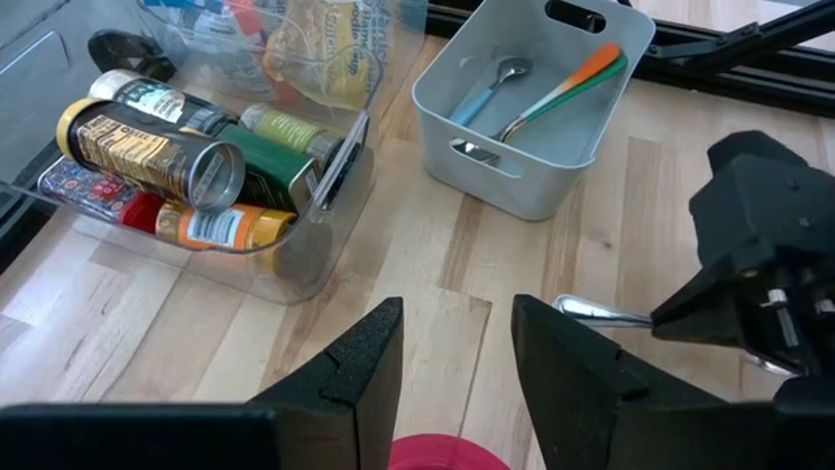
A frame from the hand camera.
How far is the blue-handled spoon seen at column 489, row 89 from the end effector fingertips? It measures 13.4 in.
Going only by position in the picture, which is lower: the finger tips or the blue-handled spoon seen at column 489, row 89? In the picture, the finger tips appear lower than the blue-handled spoon seen at column 489, row 89.
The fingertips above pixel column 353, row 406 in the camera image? Yes.
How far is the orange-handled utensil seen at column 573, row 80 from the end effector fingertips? It measures 13.3 in.
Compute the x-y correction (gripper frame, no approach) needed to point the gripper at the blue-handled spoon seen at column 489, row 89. The gripper should go 2.1 in to the right and 2.1 in up.
